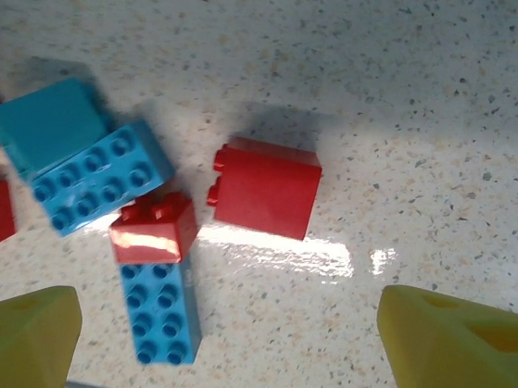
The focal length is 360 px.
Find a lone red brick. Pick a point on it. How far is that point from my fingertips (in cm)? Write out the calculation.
Where the fingertips would meet: pixel (228, 304), depth ≈ 9.3 cm
Lone red brick: pixel (266, 187), depth ≈ 14.5 cm
Ahead = object depth − fingertip depth = 14.5 − 9.3 = 5.2 cm
Right of the fingertips ≈ 1.6 cm
Down from the fingertips ≈ -2.7 cm
Total distance = √(ahead² + right² + down²) = √(5.2² + 1.6² + (-2.7)²) = 6.1 cm
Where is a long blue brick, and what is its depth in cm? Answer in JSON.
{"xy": [158, 309], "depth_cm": 18.1}
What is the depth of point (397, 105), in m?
0.159
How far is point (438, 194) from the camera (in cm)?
16.4
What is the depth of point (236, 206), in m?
0.149
